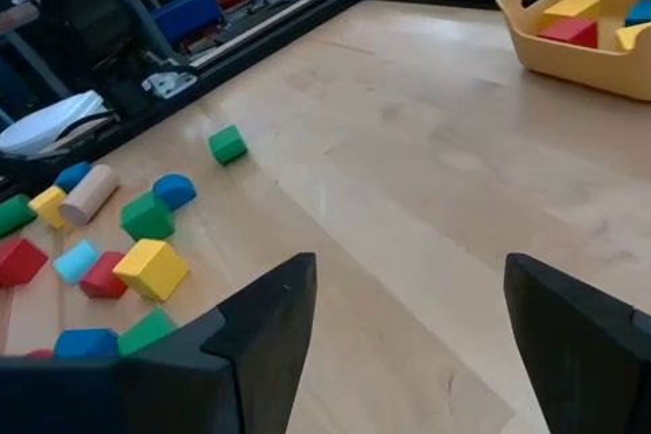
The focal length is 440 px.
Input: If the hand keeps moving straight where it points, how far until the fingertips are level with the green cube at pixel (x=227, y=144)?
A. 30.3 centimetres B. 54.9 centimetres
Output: A. 30.3 centimetres
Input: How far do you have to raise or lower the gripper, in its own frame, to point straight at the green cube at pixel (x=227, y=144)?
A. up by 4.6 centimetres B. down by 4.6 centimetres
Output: B. down by 4.6 centimetres
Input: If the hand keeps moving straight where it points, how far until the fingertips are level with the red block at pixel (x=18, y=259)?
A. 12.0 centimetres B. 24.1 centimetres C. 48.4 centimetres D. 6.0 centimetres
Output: B. 24.1 centimetres
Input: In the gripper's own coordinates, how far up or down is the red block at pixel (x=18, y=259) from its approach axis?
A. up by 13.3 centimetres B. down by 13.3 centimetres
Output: B. down by 13.3 centimetres
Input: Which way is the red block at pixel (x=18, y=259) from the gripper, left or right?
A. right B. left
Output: B. left
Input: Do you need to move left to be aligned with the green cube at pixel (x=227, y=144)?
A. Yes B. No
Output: A. Yes
